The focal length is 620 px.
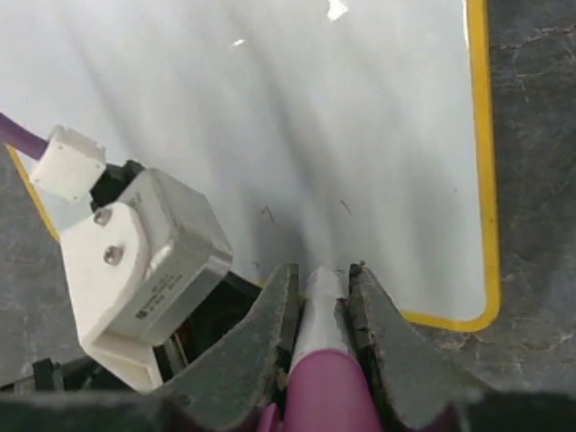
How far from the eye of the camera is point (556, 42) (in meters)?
0.296

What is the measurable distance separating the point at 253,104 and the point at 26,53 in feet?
0.449

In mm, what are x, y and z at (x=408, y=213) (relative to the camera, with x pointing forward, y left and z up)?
(266, -52, 1)

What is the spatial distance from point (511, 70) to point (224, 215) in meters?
0.164

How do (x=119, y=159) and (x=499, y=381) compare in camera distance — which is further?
(x=119, y=159)

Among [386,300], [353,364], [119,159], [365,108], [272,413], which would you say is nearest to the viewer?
[272,413]

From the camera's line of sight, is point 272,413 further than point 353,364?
No

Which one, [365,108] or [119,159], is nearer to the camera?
[365,108]

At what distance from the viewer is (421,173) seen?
9.90 inches

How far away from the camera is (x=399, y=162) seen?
0.253 metres

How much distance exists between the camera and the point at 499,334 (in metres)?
0.302

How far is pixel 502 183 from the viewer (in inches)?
12.03

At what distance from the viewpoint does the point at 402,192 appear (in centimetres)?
26.1

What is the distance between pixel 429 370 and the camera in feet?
0.279

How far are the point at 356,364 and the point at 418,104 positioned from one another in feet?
0.522

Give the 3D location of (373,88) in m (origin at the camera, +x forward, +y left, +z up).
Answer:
(0.240, -0.034, 0.050)

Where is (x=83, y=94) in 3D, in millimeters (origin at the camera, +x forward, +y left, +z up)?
(328, 105, 63)

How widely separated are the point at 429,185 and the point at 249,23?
9.9cm

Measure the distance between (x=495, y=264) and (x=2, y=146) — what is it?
0.411m

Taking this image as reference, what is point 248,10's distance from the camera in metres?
0.250

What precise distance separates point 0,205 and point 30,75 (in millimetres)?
203

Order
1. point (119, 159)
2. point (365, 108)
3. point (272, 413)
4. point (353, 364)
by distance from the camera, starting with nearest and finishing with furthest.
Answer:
point (272, 413) < point (353, 364) < point (365, 108) < point (119, 159)

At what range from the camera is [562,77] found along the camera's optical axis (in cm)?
29.3
